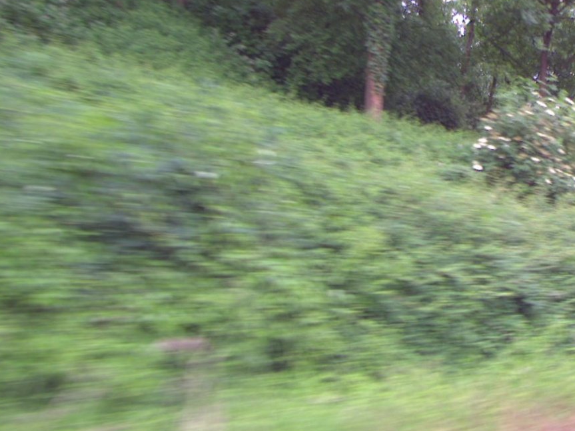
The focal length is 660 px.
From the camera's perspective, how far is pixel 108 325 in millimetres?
4464

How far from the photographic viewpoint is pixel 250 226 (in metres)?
5.00

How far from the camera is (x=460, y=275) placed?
18.8 ft

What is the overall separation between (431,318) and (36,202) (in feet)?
10.4

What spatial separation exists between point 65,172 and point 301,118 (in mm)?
9086

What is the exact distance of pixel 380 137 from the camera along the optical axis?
1381 centimetres

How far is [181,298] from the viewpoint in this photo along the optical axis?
4.59 metres

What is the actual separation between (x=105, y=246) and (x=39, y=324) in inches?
25.0

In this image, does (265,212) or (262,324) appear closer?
(262,324)

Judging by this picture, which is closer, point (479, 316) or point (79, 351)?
point (79, 351)

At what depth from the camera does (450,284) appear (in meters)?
5.86

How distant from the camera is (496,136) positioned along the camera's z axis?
13640 millimetres

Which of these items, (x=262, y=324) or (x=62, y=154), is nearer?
(x=62, y=154)

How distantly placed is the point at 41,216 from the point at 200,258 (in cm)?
112

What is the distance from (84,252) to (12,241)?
1.38ft

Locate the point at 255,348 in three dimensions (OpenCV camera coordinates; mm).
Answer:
(-229, 958, 5037)

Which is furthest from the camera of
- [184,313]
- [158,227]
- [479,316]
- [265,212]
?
[479,316]

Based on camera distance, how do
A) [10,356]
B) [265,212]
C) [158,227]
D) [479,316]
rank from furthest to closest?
[479,316]
[265,212]
[158,227]
[10,356]

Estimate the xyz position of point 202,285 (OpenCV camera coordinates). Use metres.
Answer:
(-0.58, 0.47, 4.76)

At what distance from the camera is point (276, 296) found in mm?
4891

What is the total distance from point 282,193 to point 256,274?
4.66 feet

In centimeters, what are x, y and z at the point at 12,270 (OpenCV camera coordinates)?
(-153, 31, 408)

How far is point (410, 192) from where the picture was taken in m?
6.96
